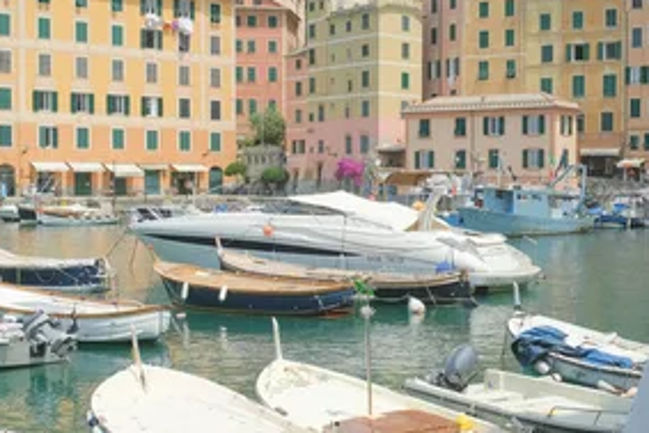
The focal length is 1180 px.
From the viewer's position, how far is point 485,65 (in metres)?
75.6

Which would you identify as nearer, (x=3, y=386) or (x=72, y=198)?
(x=3, y=386)

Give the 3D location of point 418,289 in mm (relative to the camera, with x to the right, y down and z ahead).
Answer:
(2555, 1995, 31832)

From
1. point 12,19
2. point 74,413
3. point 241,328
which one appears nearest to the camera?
point 74,413

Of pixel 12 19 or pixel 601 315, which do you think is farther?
pixel 12 19

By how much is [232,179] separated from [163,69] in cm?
844

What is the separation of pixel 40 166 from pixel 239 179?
13307 mm

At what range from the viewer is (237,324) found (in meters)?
28.4

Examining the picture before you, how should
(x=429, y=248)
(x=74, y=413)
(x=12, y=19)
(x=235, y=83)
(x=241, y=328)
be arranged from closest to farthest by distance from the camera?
(x=74, y=413), (x=241, y=328), (x=429, y=248), (x=12, y=19), (x=235, y=83)

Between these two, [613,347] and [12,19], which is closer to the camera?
[613,347]

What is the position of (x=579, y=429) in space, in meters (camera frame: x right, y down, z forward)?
(3.13, 2.63, 14.26)

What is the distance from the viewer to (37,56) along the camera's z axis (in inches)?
2692

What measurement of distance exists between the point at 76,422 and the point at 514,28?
198 feet

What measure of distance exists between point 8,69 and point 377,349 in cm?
4820

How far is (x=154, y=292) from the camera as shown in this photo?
33748 mm

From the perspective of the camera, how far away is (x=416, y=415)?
14.2 m

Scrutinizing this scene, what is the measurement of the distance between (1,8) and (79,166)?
384 inches

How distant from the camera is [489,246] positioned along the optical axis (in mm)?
35392

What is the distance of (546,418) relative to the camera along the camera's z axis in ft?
47.8

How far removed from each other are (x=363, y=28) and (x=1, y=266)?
149 feet

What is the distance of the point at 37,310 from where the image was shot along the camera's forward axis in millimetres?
24445

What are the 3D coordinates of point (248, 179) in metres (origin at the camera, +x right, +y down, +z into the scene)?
(-4.96, -2.42, 78.76)

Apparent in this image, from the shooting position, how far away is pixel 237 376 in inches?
851
